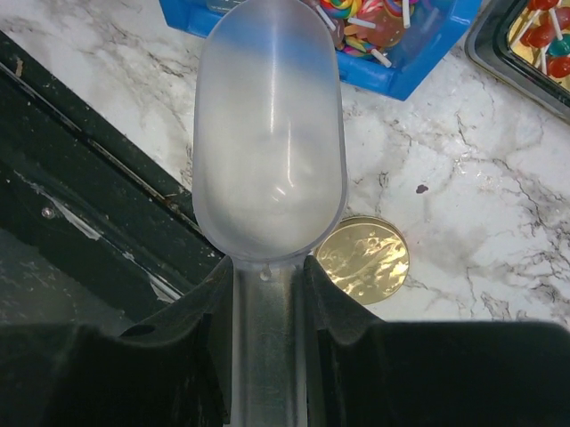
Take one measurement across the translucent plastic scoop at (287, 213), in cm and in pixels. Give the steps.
True span ≈ 5.3 cm
Edges: (196, 213), (340, 213)
Span in the image = 340 - 196 = 144 px
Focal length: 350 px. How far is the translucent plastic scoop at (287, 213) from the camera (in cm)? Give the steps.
Distance from the camera = focal length · true span / span in the image = 350 · 5.3 / 144 = 12.9 cm
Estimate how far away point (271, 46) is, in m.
0.133
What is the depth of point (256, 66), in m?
0.132
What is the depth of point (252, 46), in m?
0.134
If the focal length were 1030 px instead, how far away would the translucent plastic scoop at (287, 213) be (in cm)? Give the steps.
Distance from the camera = focal length · true span / span in the image = 1030 · 5.3 / 144 = 37.9 cm
